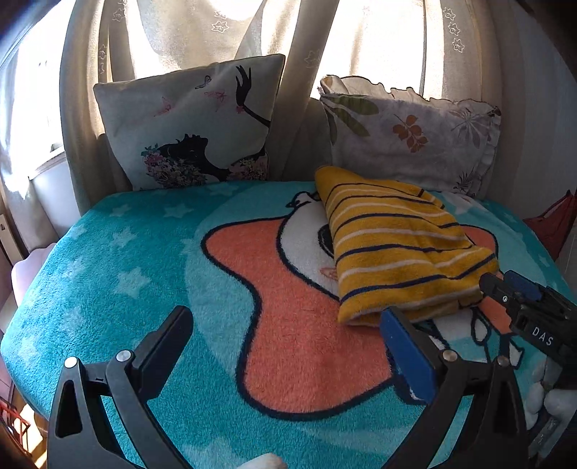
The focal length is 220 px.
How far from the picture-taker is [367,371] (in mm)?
158

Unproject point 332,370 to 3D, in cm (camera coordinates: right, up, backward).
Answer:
(3.8, -10.6, -15.9)

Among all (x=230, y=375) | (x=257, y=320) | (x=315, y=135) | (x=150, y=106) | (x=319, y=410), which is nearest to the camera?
(x=319, y=410)

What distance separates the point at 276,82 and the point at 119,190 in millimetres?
488

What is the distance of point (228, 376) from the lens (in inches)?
6.11

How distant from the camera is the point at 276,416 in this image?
0.421 feet

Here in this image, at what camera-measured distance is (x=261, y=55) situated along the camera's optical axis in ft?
1.00

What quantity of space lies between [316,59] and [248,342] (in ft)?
1.52

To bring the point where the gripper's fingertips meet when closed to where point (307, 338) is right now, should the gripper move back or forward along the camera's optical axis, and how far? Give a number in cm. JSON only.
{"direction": "forward", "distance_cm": 5.2}

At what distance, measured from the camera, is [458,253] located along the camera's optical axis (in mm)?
199

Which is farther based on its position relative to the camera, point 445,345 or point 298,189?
point 298,189

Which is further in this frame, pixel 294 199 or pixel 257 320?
pixel 294 199

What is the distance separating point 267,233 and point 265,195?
118mm

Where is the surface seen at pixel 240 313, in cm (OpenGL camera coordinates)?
(-4.5, -7.0, -20.7)

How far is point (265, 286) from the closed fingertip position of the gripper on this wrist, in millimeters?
107

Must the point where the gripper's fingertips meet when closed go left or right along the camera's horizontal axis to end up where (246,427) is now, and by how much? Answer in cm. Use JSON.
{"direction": "left", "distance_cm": 2.9}

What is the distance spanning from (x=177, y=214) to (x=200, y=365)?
0.888ft

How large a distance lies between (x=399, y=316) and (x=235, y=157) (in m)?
0.38

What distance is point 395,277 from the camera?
0.624ft

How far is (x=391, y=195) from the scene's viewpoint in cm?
26.2

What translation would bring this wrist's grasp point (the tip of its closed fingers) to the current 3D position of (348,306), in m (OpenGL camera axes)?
(0.054, -0.021, -0.051)

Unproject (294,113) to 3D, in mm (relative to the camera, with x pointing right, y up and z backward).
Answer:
(15, 261, -395)

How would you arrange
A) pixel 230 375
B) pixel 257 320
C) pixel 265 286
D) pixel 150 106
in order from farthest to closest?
pixel 150 106 → pixel 265 286 → pixel 257 320 → pixel 230 375

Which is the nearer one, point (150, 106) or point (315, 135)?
point (150, 106)

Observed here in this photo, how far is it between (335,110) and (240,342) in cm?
39.8

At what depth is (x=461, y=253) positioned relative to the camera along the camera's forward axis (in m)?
0.20

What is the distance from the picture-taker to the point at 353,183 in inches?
11.65
